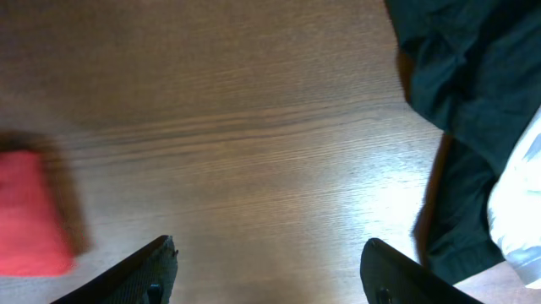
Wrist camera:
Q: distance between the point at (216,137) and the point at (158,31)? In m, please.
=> 0.109 meters.
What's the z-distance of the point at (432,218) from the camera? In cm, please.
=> 30.2 centimeters.
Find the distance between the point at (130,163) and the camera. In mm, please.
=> 284 millimeters.
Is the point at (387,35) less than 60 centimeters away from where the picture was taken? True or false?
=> True.
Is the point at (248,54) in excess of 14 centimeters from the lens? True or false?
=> True.
